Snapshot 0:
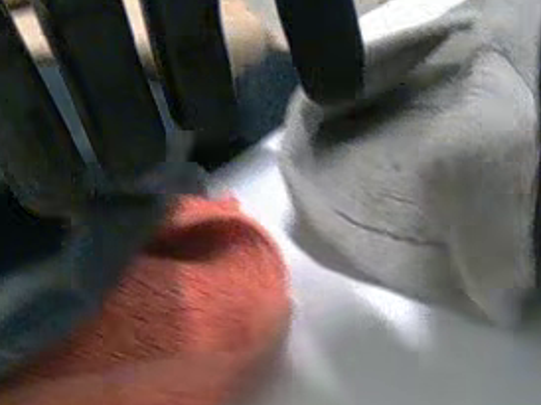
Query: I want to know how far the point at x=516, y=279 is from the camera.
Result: about 179 mm
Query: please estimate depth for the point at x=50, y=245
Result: about 164 mm
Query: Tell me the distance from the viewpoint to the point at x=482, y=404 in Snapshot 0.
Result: about 157 mm
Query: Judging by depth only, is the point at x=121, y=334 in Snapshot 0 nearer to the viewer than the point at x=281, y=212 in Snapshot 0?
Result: yes
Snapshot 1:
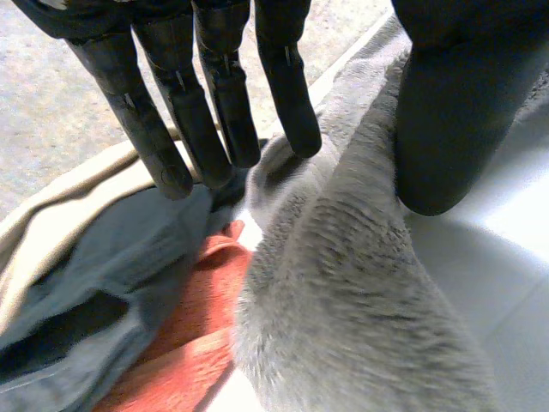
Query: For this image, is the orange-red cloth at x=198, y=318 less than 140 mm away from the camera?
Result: no
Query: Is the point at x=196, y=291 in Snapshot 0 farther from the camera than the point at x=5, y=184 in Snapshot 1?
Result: no
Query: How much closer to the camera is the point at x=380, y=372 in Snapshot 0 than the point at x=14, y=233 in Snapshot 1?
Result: 83 mm
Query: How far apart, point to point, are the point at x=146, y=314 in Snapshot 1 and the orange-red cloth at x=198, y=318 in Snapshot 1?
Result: about 50 mm
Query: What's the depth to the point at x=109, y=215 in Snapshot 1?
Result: about 238 mm
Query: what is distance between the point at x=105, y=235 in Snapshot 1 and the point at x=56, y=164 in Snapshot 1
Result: about 408 mm
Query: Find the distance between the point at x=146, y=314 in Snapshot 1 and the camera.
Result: about 143 mm
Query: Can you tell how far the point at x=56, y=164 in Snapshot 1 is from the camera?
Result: about 538 mm
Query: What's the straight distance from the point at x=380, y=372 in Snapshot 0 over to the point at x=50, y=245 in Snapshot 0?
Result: about 80 mm
